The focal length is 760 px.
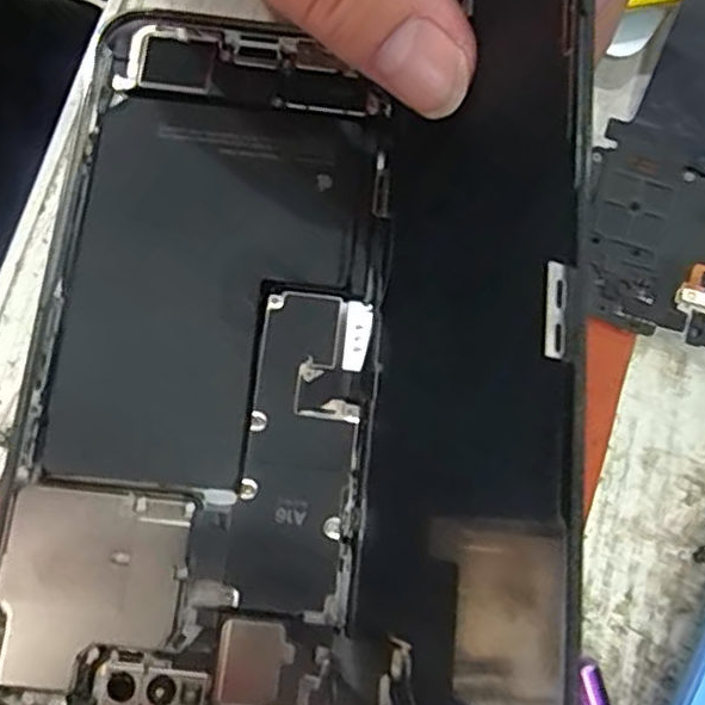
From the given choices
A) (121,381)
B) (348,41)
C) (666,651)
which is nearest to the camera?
(348,41)

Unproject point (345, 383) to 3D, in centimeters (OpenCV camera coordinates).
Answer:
(-0.2, 0.7, 16.5)

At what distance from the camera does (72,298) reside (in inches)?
6.52

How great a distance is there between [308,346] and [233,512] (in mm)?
39

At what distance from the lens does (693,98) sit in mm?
204

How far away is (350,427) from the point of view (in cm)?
16.4

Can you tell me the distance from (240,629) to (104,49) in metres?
0.137

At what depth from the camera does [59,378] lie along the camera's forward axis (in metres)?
0.161

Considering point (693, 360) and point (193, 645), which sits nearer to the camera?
point (193, 645)

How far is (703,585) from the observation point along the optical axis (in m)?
0.198

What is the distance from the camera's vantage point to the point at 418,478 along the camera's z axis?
6.15 inches

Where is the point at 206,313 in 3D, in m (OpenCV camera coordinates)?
(-0.033, -0.009, 0.169)

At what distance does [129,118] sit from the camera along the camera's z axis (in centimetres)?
17.9

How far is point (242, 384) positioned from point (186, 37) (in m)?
0.088

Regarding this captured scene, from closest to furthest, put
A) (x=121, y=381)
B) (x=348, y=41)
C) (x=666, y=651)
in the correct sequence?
(x=348, y=41), (x=121, y=381), (x=666, y=651)

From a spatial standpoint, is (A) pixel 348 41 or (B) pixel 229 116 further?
(B) pixel 229 116

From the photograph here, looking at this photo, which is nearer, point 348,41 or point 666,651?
point 348,41

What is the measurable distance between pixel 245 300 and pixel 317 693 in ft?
0.277

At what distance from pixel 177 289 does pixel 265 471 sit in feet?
0.150

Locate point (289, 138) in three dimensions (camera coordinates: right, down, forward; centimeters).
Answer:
(-1.5, -5.1, 17.9)

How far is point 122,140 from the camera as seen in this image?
177 millimetres

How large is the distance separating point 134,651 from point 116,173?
105 millimetres

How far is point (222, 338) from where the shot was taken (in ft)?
0.550
